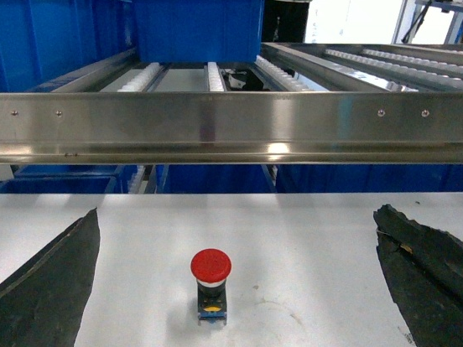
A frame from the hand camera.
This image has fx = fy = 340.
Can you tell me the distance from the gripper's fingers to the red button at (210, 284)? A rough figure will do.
~23 cm

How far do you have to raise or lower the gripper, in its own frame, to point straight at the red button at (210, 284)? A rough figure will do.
down: 19 cm

